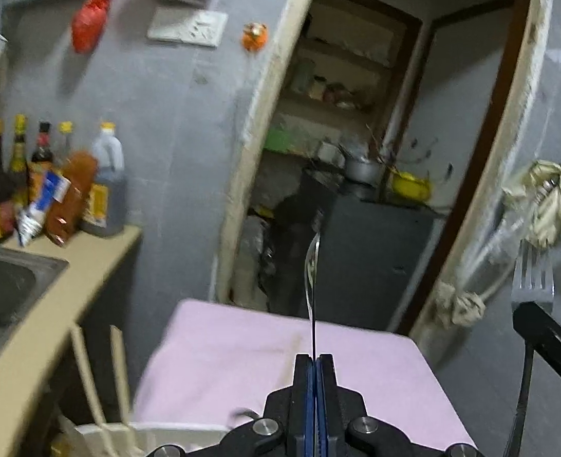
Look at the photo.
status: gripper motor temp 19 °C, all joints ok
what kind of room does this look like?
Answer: a home kitchen
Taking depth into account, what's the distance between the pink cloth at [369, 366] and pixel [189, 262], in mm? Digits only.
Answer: 522
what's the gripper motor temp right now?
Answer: The gripper motor is at 19 °C.
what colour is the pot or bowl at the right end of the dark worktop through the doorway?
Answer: yellow
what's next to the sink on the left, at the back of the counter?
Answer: a group of bottles and packets
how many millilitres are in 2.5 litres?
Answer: 2500 ml
